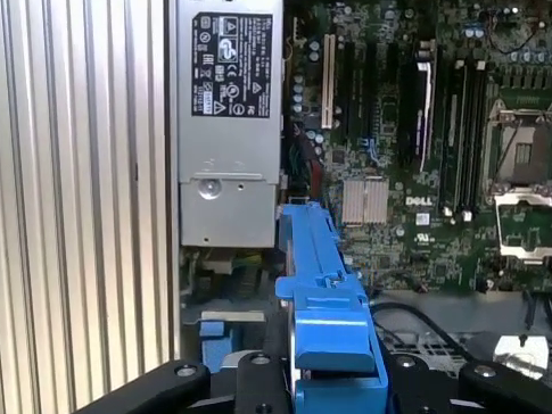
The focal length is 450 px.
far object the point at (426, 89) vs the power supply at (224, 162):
The point at (426, 89).
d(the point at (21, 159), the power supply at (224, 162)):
0.306 m.
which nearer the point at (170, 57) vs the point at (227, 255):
The point at (170, 57).
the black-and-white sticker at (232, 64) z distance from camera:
0.289 m.
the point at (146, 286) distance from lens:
0.508 m.
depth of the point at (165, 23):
0.283 m.
